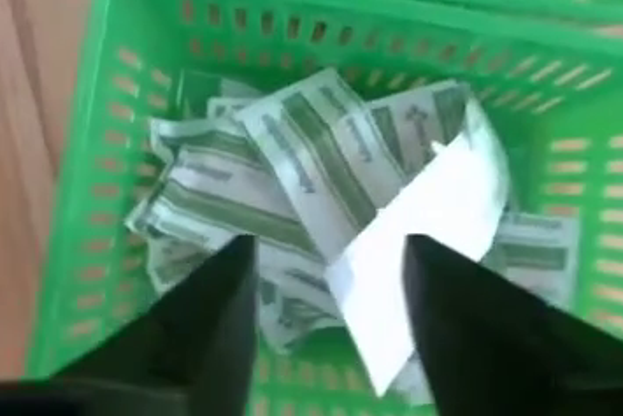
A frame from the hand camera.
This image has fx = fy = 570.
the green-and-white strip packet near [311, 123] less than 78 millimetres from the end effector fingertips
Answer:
Yes.
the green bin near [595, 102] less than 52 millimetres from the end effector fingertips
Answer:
No.
